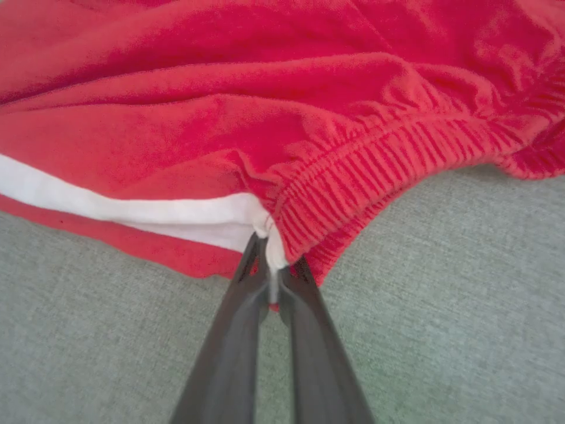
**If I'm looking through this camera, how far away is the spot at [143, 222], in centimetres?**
roughly 10.8 centimetres

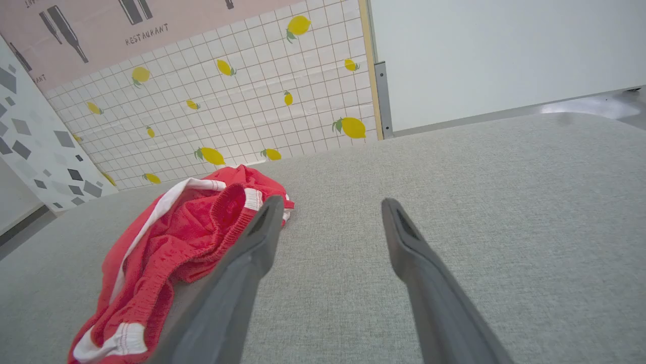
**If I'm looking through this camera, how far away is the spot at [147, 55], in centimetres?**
roughly 82.3 centimetres

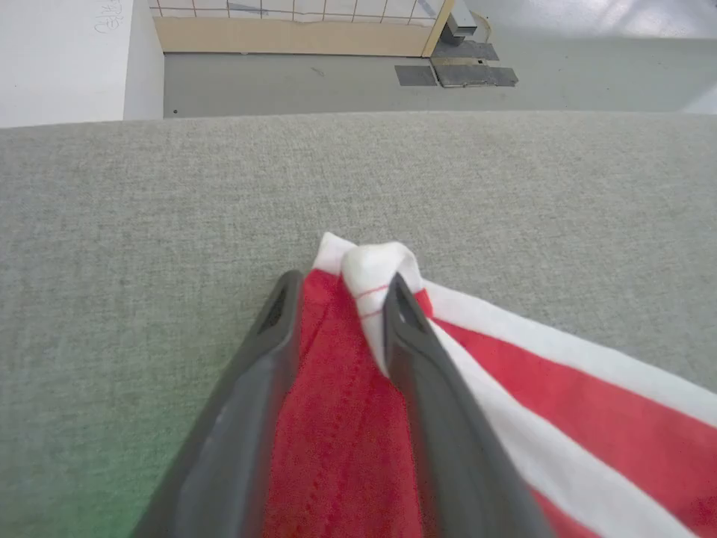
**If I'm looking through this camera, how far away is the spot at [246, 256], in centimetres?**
roughly 13.1 centimetres

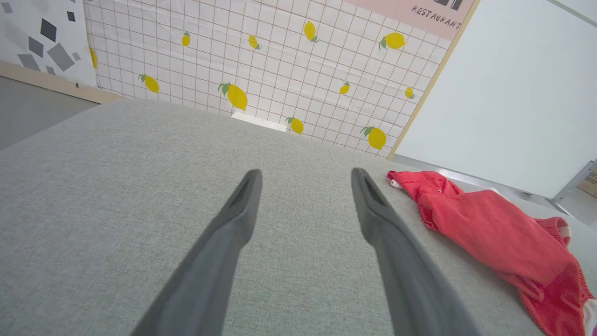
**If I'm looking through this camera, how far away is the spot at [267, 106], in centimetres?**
roughly 89.6 centimetres

